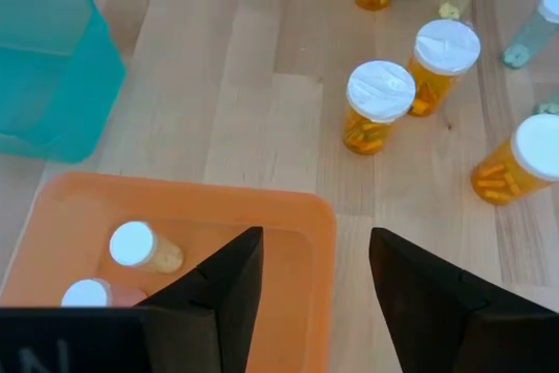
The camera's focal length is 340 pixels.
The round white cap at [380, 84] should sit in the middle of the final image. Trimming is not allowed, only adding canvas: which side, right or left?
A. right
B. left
A

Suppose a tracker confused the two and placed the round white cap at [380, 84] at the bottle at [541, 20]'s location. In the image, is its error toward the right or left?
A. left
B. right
B

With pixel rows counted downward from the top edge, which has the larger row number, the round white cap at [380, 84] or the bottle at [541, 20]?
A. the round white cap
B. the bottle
A

